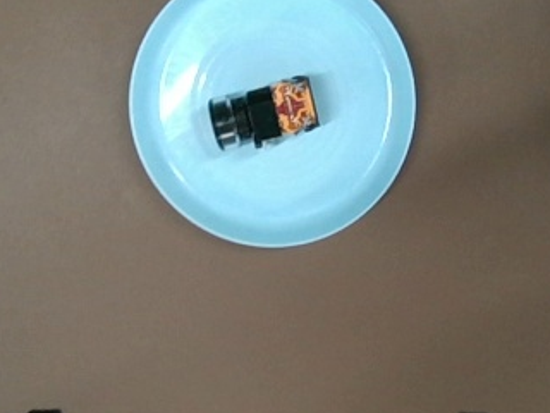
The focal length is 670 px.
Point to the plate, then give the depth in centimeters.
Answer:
(349, 18), 42.9 centimeters

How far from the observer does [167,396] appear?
1.624ft

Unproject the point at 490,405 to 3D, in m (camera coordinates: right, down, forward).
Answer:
(0.159, 0.146, 0.485)

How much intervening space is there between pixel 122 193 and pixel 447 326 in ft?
0.815

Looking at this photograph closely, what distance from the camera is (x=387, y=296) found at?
473 mm

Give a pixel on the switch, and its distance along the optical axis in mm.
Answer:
[265, 114], 421 mm

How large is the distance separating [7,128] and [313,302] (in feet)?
0.799

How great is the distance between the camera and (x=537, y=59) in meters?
0.437

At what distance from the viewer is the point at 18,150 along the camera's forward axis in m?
0.465

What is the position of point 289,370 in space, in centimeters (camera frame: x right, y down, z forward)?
(1.1, 11.9, 48.7)

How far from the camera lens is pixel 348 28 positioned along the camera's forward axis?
0.431 meters

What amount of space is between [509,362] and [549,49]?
0.223m

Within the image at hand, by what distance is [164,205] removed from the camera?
0.468m

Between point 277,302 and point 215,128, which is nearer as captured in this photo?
point 215,128

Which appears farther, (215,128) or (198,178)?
(198,178)

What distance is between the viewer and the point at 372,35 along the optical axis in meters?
0.430

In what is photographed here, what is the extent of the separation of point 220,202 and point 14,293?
0.542 feet

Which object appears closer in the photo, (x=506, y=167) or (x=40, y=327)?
(x=506, y=167)

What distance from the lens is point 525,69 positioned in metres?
0.439
